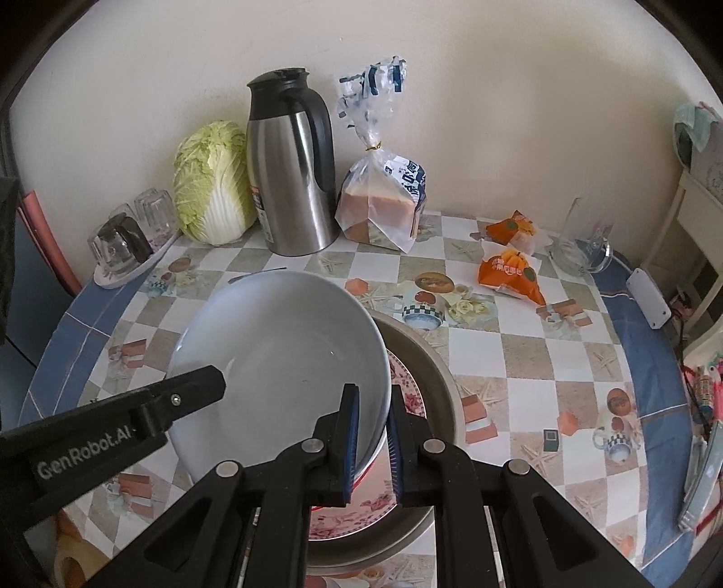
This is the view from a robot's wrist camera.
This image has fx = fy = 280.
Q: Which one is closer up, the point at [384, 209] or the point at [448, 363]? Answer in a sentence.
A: Of the point at [448, 363] and the point at [384, 209], the one nearer the lens is the point at [448, 363].
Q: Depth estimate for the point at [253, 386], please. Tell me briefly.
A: The depth of the point at [253, 386] is 15.0 centimetres.
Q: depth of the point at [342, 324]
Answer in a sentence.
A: Seen from the camera, the point at [342, 324] lies at a depth of 13.8 centimetres.
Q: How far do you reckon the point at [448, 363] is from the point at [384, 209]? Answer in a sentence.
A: The direct distance between the point at [448, 363] and the point at [384, 209] works out to 21.2 centimetres.
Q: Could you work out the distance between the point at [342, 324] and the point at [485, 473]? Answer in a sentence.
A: Measured in 3D, the distance from the point at [342, 324] to the point at [485, 473] is 9.5 centimetres.
